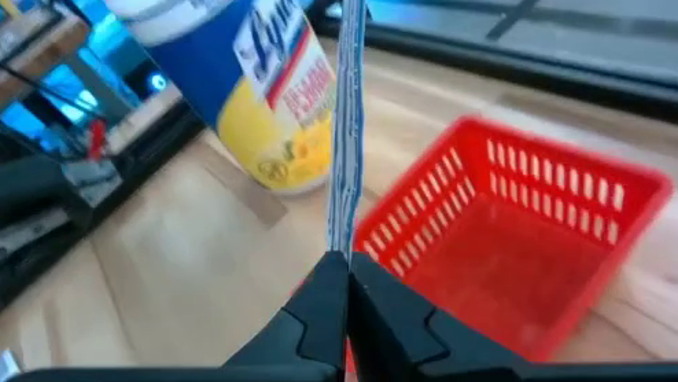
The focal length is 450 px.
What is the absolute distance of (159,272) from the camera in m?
0.38

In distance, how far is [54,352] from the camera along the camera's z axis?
374 millimetres

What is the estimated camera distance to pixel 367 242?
0.835ft

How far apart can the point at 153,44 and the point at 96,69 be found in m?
1.38

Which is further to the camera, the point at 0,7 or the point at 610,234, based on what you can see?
the point at 0,7

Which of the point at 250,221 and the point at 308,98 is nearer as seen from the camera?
the point at 308,98

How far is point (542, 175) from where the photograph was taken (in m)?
0.25

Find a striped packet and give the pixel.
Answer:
(354,92)

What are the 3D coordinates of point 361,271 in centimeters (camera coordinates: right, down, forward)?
(0.5, 1.7, 9.6)

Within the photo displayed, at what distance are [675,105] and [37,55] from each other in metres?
1.48

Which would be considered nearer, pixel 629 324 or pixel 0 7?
pixel 629 324

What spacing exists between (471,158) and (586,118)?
3.53 inches

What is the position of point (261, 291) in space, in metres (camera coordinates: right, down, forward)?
(-0.057, 0.074, 0.323)

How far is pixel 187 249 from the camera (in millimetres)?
389

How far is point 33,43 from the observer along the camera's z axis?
130.9 cm

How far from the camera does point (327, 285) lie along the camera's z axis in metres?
0.09

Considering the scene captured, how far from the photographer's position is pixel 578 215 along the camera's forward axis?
0.797 ft

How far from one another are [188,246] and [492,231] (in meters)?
0.26
